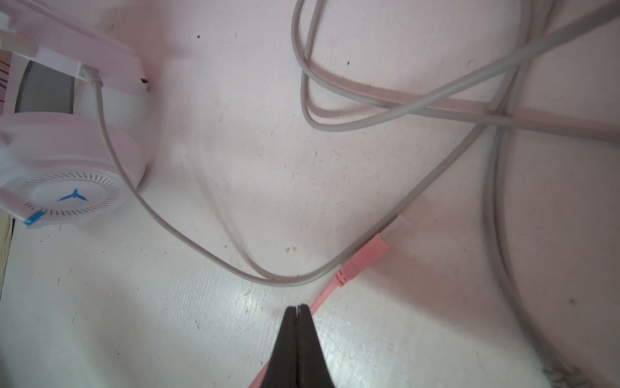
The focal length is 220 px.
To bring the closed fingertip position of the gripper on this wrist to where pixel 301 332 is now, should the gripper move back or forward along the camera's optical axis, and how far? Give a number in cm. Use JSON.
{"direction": "back", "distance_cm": 1.8}

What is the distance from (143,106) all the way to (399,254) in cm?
26.0

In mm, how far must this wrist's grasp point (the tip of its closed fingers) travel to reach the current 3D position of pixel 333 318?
48

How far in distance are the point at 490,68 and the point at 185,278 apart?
0.781 feet

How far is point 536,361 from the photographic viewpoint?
0.093 m

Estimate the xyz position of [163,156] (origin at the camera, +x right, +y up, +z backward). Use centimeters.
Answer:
(-12.5, 3.1, -20.3)

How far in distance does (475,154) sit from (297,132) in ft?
0.322

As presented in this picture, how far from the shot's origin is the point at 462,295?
105mm

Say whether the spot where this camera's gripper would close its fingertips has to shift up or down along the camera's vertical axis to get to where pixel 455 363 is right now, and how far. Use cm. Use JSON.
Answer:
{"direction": "down", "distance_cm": 2.7}

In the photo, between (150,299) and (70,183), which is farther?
(150,299)

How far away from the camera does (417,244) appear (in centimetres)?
11.4

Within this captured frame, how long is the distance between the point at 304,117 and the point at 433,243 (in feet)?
0.334

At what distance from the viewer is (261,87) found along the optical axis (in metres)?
0.160

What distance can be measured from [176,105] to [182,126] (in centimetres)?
2.1

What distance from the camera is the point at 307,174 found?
0.142 m

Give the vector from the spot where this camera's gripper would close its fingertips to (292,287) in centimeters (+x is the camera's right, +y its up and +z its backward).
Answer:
(-0.2, -0.8, -4.9)

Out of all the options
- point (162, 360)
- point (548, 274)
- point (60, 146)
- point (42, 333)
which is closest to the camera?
point (548, 274)

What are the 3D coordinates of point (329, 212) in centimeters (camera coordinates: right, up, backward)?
(2.0, -1.2, -13.5)

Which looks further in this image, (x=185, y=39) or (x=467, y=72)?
(x=185, y=39)

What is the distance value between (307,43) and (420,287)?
0.501 feet

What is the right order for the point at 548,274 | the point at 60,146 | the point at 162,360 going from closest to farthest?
the point at 548,274 < the point at 60,146 < the point at 162,360

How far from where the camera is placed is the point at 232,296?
0.534 feet

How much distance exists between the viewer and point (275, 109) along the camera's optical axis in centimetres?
15.4

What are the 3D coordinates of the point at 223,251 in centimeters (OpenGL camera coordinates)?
(-5.7, -4.2, -16.8)

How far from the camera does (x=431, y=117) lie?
0.372 ft

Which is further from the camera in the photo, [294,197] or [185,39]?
[185,39]

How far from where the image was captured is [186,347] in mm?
181
